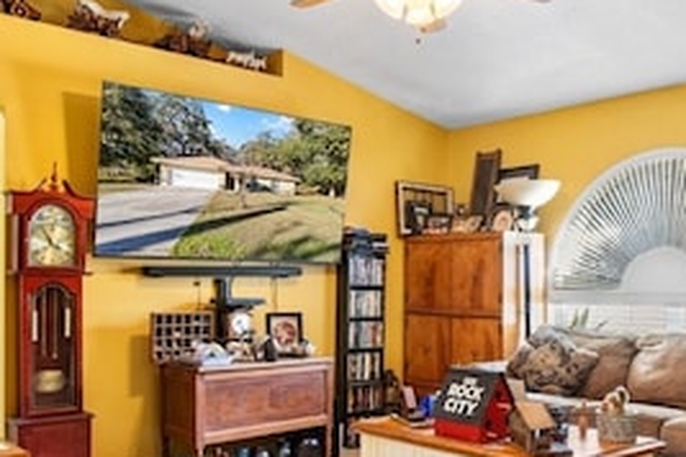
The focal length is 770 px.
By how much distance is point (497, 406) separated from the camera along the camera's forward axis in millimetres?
3170

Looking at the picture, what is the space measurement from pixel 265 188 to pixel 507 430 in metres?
2.72

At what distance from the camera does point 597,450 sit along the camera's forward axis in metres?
2.95

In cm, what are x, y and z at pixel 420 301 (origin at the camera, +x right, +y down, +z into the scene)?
(63, 59, 603)

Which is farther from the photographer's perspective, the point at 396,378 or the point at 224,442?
the point at 396,378

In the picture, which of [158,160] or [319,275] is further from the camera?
[319,275]

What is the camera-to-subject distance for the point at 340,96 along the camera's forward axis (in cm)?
595

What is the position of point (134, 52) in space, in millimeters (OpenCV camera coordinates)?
(-1242, -1058, 5134)

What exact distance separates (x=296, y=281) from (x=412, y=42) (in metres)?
1.87

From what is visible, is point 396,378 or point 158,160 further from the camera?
point 396,378

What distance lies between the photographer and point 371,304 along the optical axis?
590 centimetres

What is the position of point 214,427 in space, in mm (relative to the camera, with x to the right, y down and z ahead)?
(-754, 1216, 4676)

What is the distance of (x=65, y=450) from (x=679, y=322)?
388cm

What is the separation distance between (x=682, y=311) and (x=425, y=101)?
8.34ft

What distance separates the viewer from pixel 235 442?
4.89 meters

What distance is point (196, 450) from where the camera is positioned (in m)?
4.60

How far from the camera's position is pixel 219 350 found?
16.1ft

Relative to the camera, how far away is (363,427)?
368cm

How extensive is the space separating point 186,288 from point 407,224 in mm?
1874

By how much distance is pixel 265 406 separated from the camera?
4900 millimetres

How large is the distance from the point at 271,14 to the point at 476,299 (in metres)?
2.36
